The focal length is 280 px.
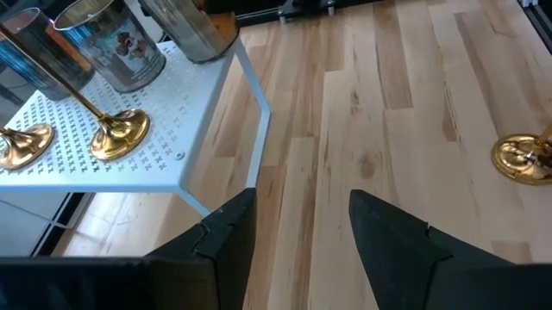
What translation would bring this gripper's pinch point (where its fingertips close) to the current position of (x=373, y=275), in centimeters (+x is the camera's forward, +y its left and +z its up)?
(-2.4, -1.9, -1.7)

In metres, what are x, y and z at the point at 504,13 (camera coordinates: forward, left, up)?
(0.459, -0.376, 0.240)

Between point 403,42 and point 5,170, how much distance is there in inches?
23.36

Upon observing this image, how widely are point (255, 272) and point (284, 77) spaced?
1.128ft

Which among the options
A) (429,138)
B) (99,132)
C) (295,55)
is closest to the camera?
(99,132)

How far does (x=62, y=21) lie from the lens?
300 millimetres

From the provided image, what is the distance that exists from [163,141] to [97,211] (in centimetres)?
28.8

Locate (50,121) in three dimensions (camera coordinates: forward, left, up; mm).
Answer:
(356, 293, 46)

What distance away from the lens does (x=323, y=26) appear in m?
0.580

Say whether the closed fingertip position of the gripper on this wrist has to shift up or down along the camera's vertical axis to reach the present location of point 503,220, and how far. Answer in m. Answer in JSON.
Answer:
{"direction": "down", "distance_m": 0.047}

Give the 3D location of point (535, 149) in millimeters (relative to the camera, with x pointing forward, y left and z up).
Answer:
(308, -287, 9)

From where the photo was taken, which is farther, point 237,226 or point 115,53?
point 115,53

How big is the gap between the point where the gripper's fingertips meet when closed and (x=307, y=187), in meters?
0.268

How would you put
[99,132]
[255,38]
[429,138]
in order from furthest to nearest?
1. [255,38]
2. [429,138]
3. [99,132]

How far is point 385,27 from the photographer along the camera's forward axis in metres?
0.523

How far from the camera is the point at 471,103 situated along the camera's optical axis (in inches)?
14.89

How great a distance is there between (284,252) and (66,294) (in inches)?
12.30

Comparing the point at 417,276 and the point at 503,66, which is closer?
the point at 417,276

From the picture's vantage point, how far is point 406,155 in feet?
1.187

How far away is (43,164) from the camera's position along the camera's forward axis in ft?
0.996

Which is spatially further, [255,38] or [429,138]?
[255,38]

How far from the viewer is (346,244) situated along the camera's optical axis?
1.045 feet

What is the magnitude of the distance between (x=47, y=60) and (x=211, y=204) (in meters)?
0.276

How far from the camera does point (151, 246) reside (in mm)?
389

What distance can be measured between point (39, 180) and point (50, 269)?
0.334 metres

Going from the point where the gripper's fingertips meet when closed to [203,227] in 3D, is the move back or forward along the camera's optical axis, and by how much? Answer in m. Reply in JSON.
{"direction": "back", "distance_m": 0.037}

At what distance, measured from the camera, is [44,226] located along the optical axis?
44.1 centimetres
